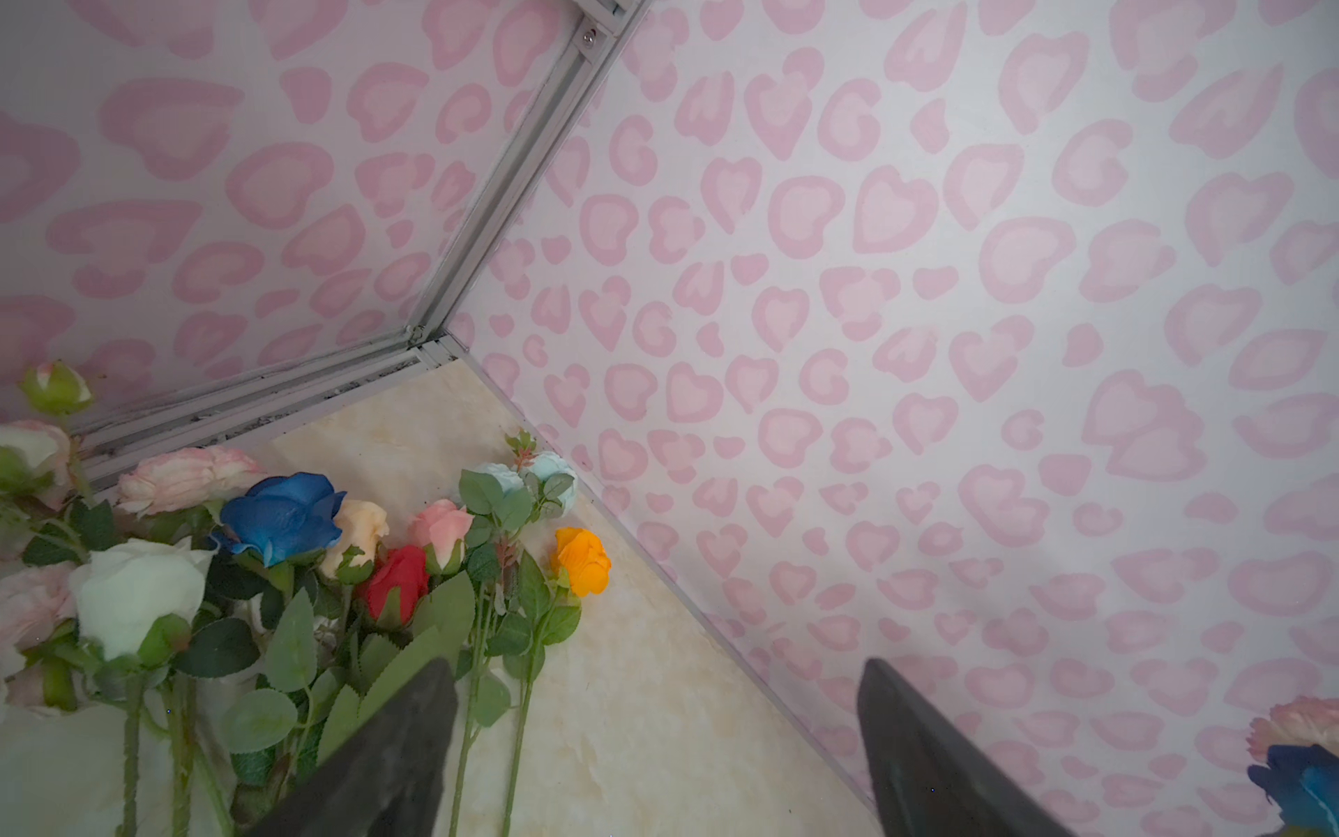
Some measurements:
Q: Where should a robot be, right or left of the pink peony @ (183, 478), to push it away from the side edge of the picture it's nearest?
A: left
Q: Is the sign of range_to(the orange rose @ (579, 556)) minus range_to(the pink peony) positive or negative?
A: positive
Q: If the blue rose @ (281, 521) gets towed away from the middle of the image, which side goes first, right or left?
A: left
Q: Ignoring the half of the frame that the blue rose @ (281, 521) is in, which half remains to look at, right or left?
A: right
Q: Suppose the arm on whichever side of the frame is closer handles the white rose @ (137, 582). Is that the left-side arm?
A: yes
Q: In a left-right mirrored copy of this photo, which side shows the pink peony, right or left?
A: right
